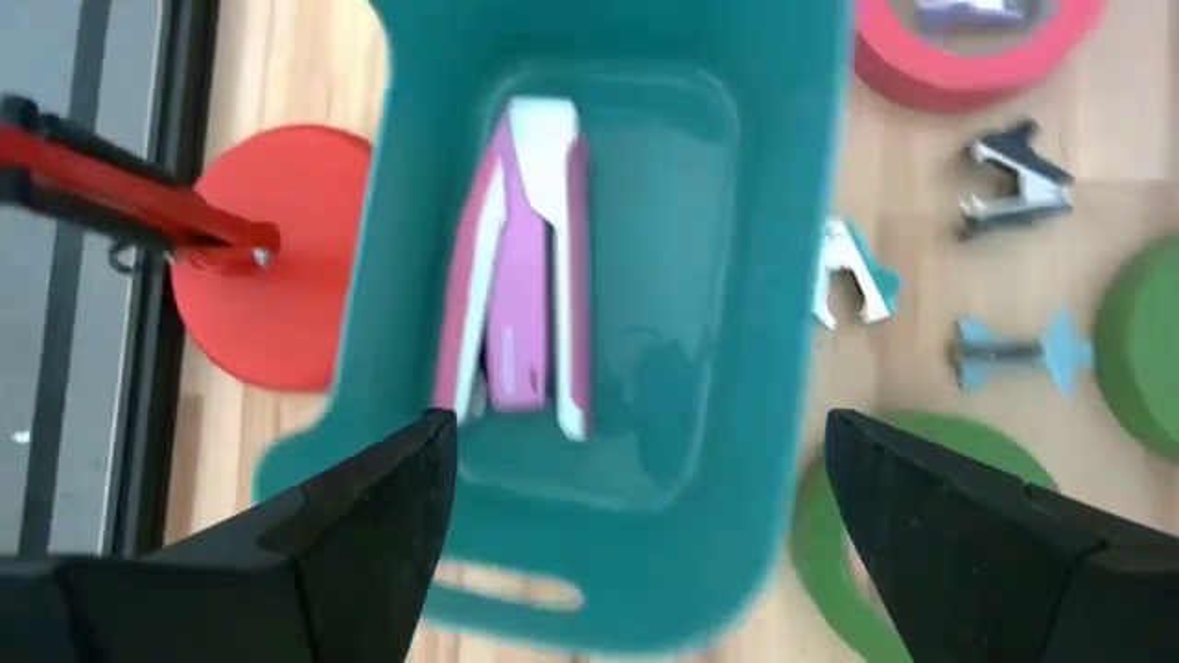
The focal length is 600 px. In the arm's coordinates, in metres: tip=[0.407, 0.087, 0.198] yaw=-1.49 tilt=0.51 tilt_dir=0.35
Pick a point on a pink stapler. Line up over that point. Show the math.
Pink stapler: pixel (525, 199)
Going straight down, the gripper lands at: (675, 429)
Gap right in the picture ≈ -0.066 m
Gap up in the picture ≈ 0.110 m
Picture right, in the arm's axes = (cos(yaw), sin(yaw)) = (cos(-1.49), sin(-1.49)) = (0.081, -0.997)
Picture up, in the arm's axes = (-sin(yaw), cos(yaw)) = (0.997, 0.081)
Move = gap right × picture right + gap up × picture up = -0.066 × (0.081, -0.997) + 0.110 × (0.997, 0.081) = (0.104, 0.075) m
New position = tip + move = (0.407, 0.087) + (0.104, 0.075) = (0.511, 0.162) m
Distance to move = √(0.104² + 0.075²) = 0.128 m
Lined up before moving (within 0.02 m)? 0.128 ≥ 0.02, so no
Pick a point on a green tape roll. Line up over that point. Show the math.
Green tape roll: pixel (1135, 334)
Going straight down, the gripper lands at: (675, 429)
Gap right in the picture ≈ 0.207 m
Gap up in the picture ≈ 0.040 m
Picture right, in the arm's axes = (cos(yaw), sin(yaw)) = (cos(-1.49), sin(-1.49)) = (0.081, -0.997)
Picture up, in the arm's axes = (-sin(yaw), cos(yaw)) = (0.997, 0.081)
Move = gap right × picture right + gap up × picture up = 0.207 × (0.081, -0.997) + 0.040 × (0.997, 0.081) = (0.057, -0.203) m
New position = tip + move = (0.407, 0.087) + (0.057, -0.203) = (0.464, -0.116) m
Distance to move = √(0.057² + (-0.203)²) = 0.211 m
Lined up before moving (within 0.02 m)? 0.211 ≥ 0.02, so no
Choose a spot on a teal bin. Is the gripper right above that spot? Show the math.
Teal bin: pixel (640, 514)
Going straight down, the gripper lands at: (675, 429)
Gap right in the picture ≈ -0.019 m
Gap up in the picture ≈ -0.043 m
Picture right, in the arm's axes = (cos(yaw), sin(yaw)) = (cos(-1.49), sin(-1.49)) = (0.081, -0.997)
Picture up, in the arm's axes = (-sin(yaw), cos(yaw)) = (0.997, 0.081)
Move = gap right × picture right + gap up × picture up = -0.019 × (0.081, -0.997) + (-0.043) × (0.997, 0.081) = (-0.044, 0.015) m
New position = tip + move = (0.407, 0.087) + (-0.044, 0.015) = (0.363, 0.102) m
Distance to move = √((-0.044)² + 0.015²) = 0.046 m
Lined up (within 0.02 m)? 0.046 ≥ 0.02, so no
